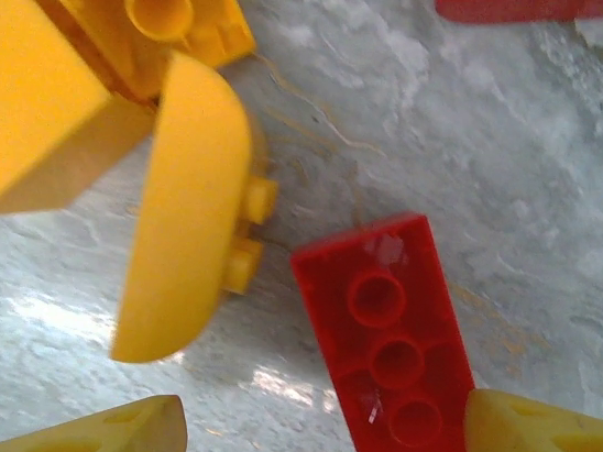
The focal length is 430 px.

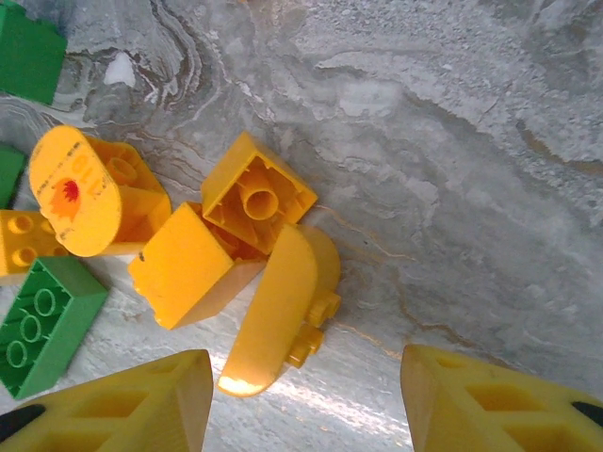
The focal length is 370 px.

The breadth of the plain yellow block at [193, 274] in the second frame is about 4.0 centimeters.
